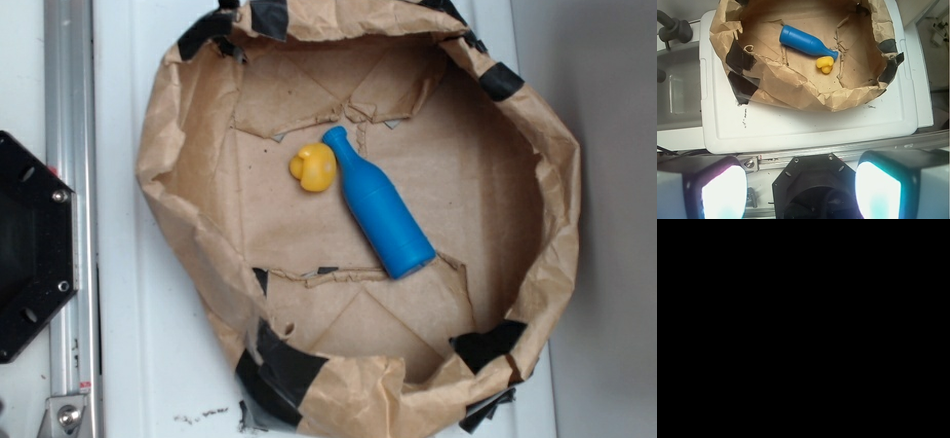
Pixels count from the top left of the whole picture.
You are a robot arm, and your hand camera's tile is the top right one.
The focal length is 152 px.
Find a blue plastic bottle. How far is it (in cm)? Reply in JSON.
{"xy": [805, 42], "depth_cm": 26.7}
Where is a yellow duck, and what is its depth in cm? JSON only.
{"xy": [824, 64], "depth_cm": 27.1}
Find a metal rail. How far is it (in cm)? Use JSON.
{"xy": [849, 152], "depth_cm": 27.8}
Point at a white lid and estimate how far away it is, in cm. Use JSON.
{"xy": [794, 127], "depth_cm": 28.0}
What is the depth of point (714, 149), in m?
0.277
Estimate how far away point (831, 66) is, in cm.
27.7
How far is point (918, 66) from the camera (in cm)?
28.3
